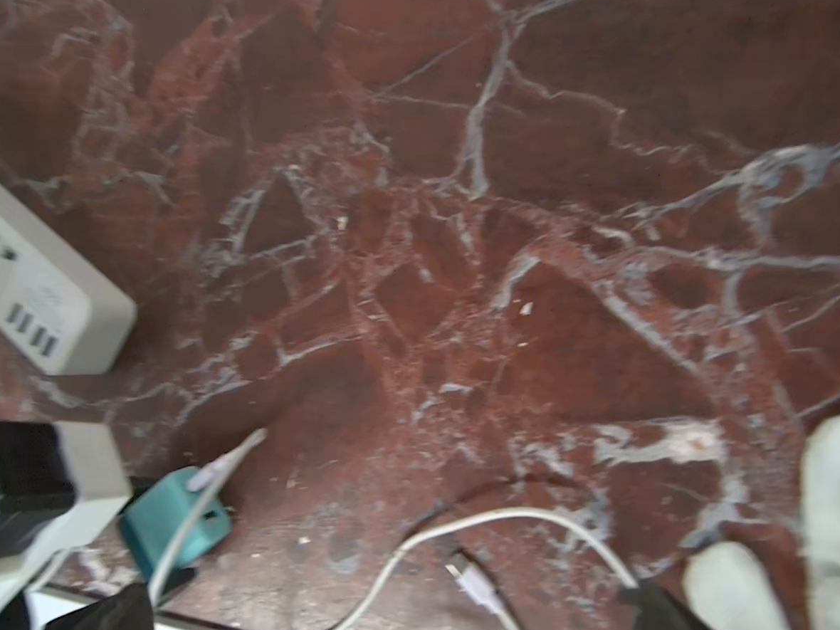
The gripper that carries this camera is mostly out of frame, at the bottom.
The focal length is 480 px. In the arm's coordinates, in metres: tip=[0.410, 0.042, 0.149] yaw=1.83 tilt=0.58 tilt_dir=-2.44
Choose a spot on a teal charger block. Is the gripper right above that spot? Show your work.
Teal charger block: at (150, 521)
Where the gripper would land: (470, 459)
Gap right in the picture ~ -0.165 m
Gap up in the picture ~ -0.036 m
Picture right, in the arm's axes = (cos(yaw), sin(yaw)) = (cos(1.83), sin(1.83)) = (-0.256, 0.967)
Picture up, in the arm's axes = (-sin(yaw), cos(yaw)) = (-0.967, -0.256)
Move = gap right * picture right + gap up * picture up = -0.165 * (-0.256, 0.967) + (-0.036) * (-0.967, -0.256) = (0.077, -0.150) m
New position = tip + move = (0.410, 0.042) + (0.077, -0.150) = (0.487, -0.108) m
Distance to move = sqrt(0.077**2 + (-0.150)**2) = 0.169 m
Lined up (within 0.02 m)? 0.169 >= 0.02, so no
